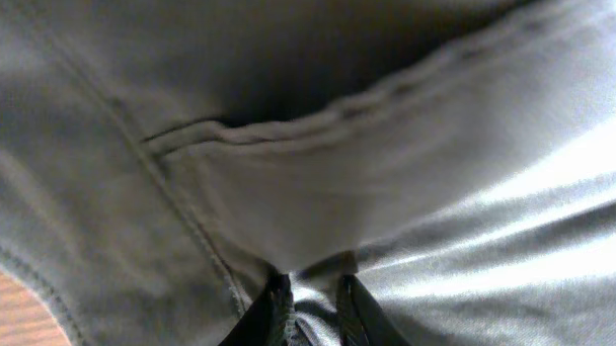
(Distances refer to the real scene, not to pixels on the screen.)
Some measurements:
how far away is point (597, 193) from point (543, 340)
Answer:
roughly 0.054 m
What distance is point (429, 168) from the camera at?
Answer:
roughly 0.093 m
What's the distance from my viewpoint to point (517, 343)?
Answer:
roughly 0.110 m
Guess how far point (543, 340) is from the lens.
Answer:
roughly 0.111 m
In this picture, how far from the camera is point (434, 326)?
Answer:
roughly 0.106 m
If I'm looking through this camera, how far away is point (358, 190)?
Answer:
roughly 0.095 m
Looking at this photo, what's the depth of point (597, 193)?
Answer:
roughly 0.095 m
